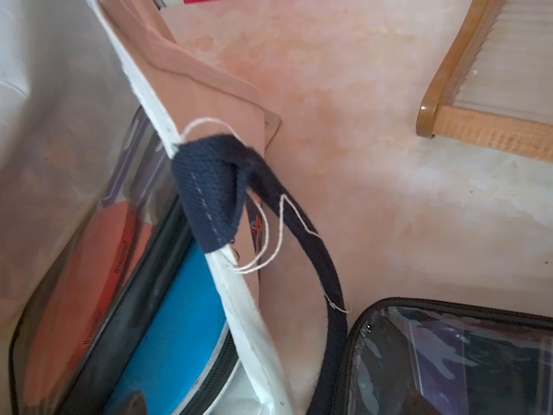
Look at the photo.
Advance the TCP 7.5 inches along its approach direction: would it remain short of the teal-blue cover at 172,332? Write 1 for yes and 0 for no.
Answer:
0
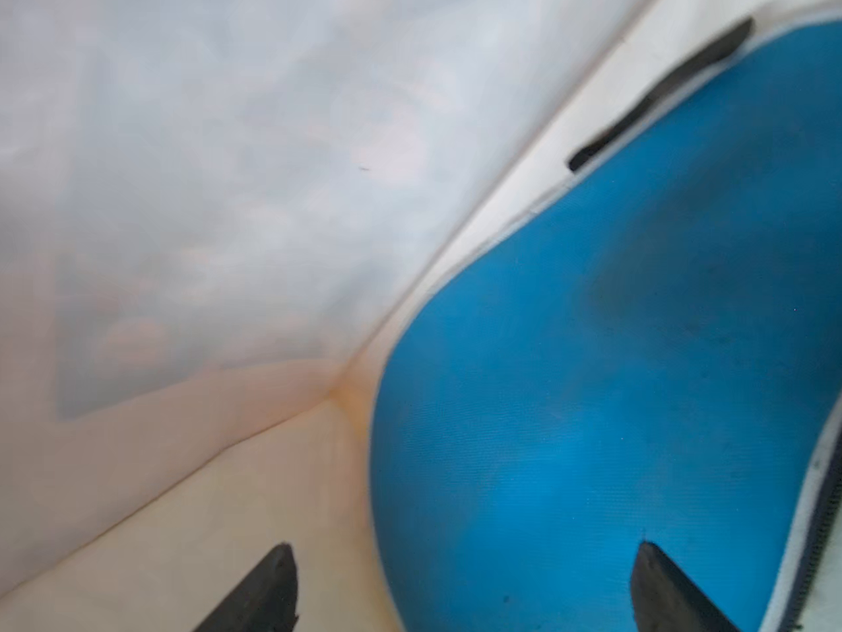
Advance the TCP 5.8 inches along its approach direction: would it remain short of the teal cover at 680,348? Write 1 for yes and 0 for no.
Answer:
0
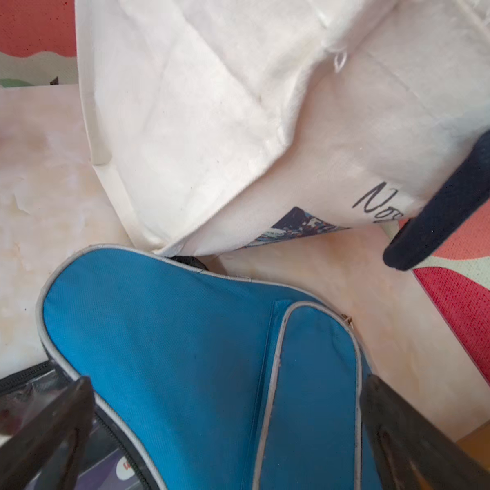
Advance the TCP 6.6 inches along its approach direction: would it remain short of the teal-blue case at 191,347? Write 1 for yes and 0 for no.
Answer:
0
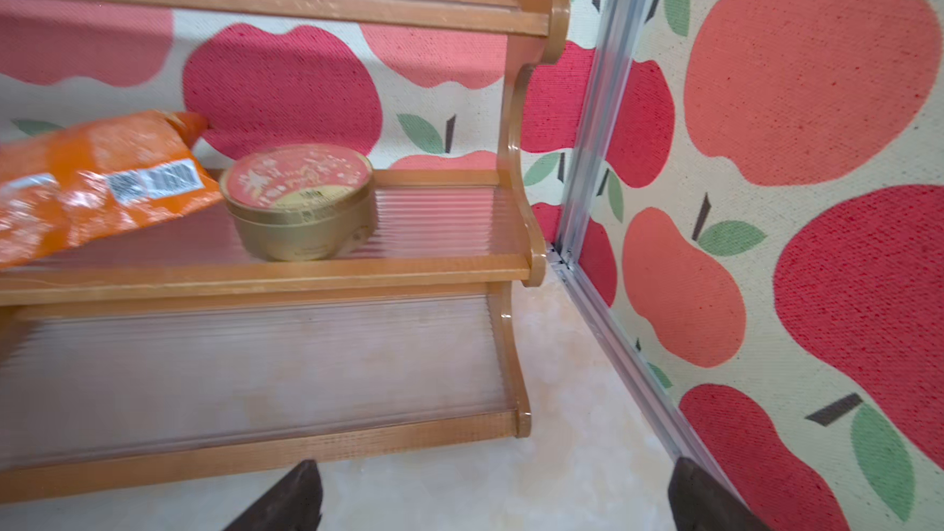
Advance the TCP 4 inches along its approach direction: would it remain short of the orange snack packet? Write 1 for yes and 0 for no.
Answer:
1
